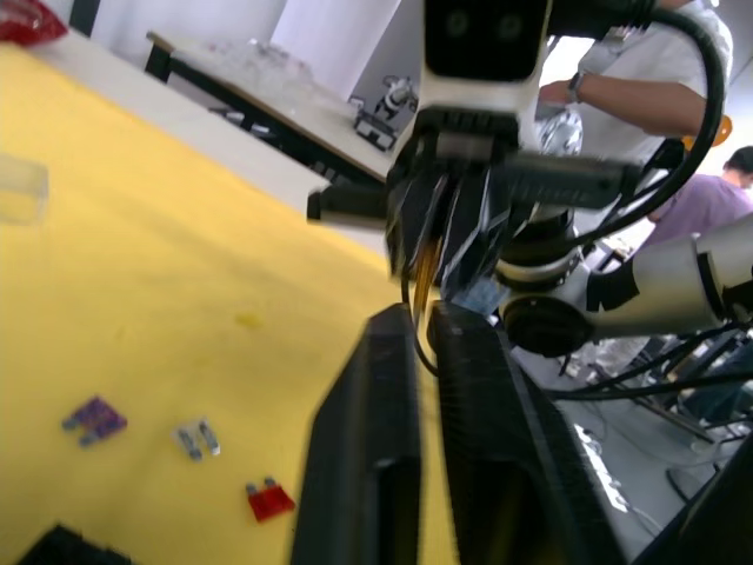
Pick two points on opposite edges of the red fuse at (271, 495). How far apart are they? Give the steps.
Real size ≈ 1.5 cm
Opposite edges: (251, 504), (284, 491)
Apparent size = √((284 - 251)² + (504 - 491)²) = 35 px
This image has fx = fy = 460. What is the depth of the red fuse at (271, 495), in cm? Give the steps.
Distance = focal length · real size / apparent size = 460 · 1.5 / 35 = 19.7 cm
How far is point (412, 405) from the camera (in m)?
0.064
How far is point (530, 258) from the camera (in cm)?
32.8
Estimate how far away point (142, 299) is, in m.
0.267
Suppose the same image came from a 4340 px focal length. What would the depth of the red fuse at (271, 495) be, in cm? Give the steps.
Distance = focal length · real size / apparent size = 4340 · 1.5 / 35 = 186.0 cm
